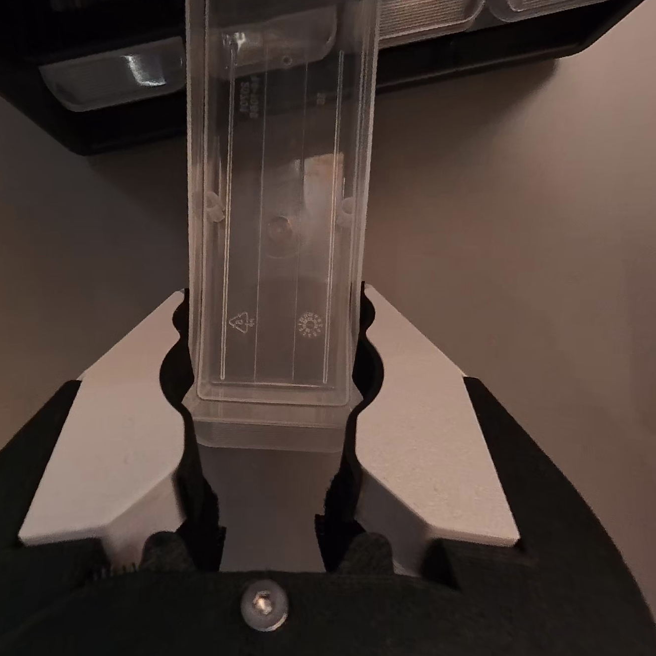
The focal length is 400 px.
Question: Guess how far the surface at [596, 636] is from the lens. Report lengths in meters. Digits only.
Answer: 0.056

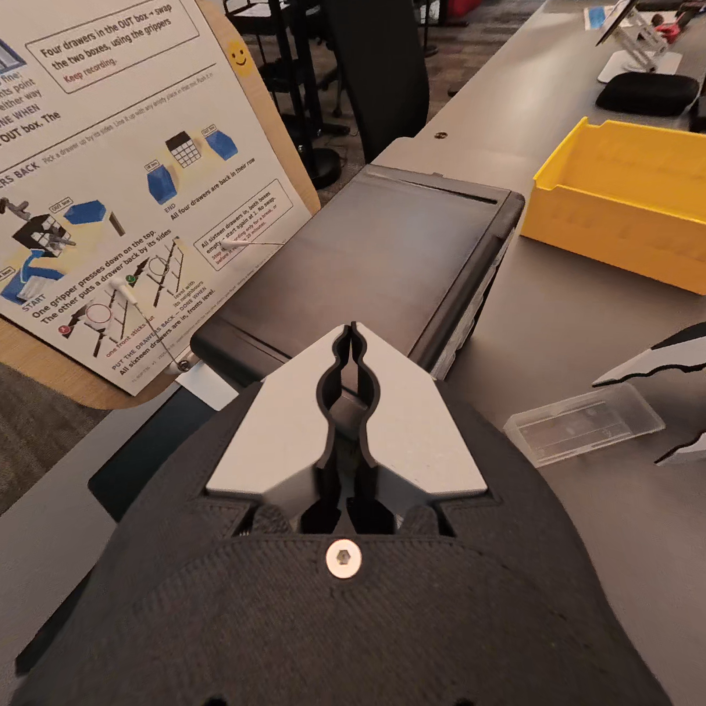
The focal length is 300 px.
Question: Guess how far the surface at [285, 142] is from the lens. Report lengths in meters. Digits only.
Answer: 0.342

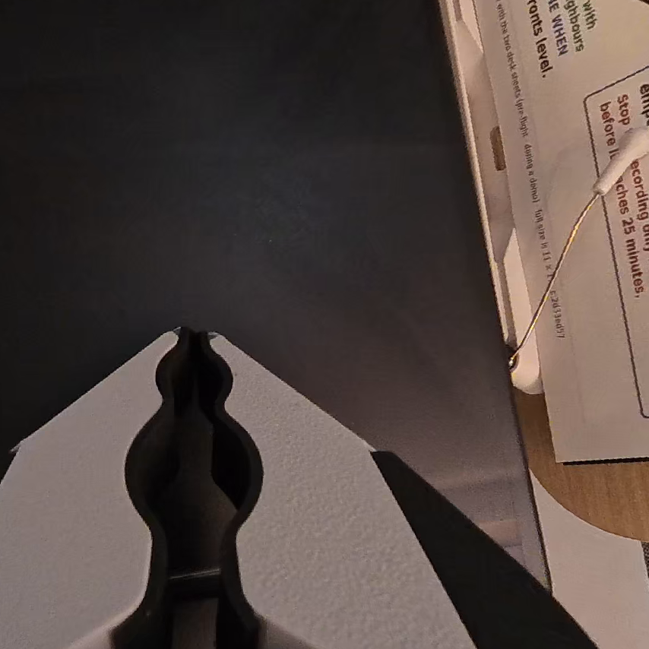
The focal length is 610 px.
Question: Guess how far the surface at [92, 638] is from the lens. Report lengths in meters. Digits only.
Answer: 0.061

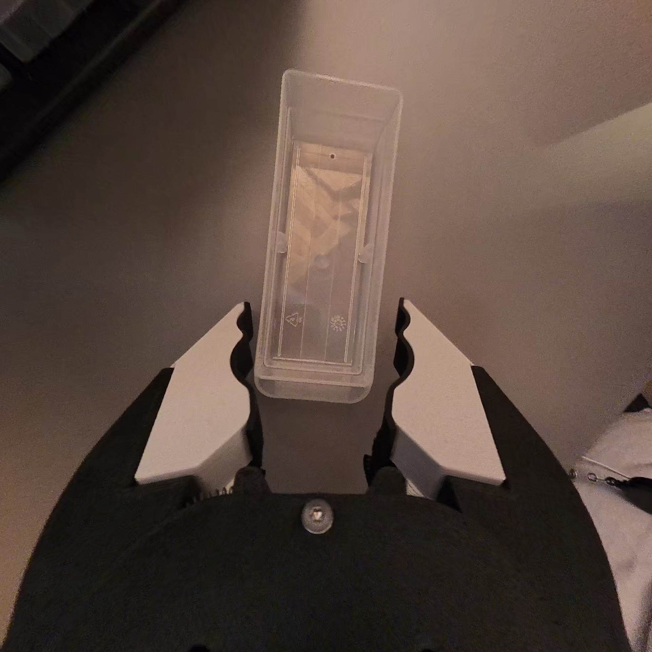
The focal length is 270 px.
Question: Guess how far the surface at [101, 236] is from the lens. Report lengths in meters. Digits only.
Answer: 0.154

